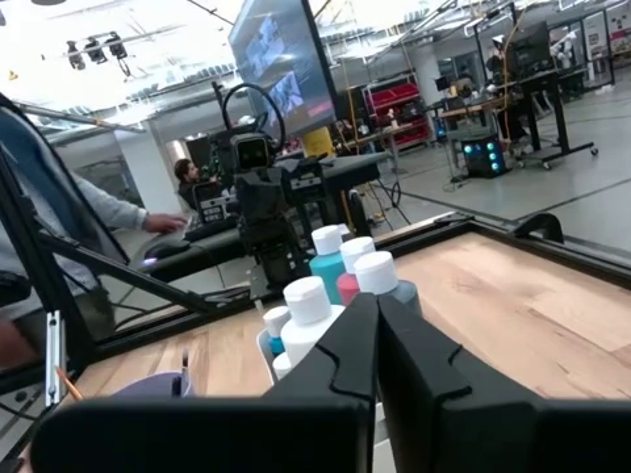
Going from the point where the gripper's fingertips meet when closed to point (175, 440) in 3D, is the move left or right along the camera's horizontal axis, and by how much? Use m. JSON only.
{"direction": "left", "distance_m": 0.027}

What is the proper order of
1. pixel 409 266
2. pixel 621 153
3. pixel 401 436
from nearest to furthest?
pixel 401 436, pixel 409 266, pixel 621 153

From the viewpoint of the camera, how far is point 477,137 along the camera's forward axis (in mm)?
4655

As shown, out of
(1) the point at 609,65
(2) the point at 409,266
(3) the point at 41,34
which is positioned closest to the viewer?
(2) the point at 409,266

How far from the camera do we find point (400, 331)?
8.1 centimetres

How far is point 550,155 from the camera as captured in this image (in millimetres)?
4441

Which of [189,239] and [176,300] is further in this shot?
[189,239]

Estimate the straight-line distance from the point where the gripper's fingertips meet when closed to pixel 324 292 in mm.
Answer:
175

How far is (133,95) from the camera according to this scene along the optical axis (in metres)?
4.876

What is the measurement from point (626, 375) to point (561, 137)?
4898 mm

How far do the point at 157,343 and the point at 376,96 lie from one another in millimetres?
4846

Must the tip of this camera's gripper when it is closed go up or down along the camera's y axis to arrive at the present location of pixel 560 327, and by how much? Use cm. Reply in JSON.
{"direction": "down", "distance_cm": 7.5}

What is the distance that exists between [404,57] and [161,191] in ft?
10.880

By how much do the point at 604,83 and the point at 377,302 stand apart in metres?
6.518

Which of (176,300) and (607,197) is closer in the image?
(176,300)

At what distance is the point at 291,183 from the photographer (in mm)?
616

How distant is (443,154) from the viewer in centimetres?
548.0

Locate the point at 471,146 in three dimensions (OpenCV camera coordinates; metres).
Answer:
(1.794, -1.035, 4.802)

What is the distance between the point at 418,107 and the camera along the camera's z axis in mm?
5228

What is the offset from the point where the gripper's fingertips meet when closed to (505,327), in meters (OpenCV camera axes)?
(0.194, 0.082, 0.349)

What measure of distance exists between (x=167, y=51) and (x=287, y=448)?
5497mm

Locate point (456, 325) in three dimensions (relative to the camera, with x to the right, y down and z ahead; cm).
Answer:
(16.8, 10.5, 49.4)

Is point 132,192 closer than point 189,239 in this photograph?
No

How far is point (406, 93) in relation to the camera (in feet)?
16.866

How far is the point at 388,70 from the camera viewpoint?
5.080m

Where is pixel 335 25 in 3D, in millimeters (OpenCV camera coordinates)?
(237, -2391, 4802)

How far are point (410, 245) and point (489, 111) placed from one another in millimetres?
4397
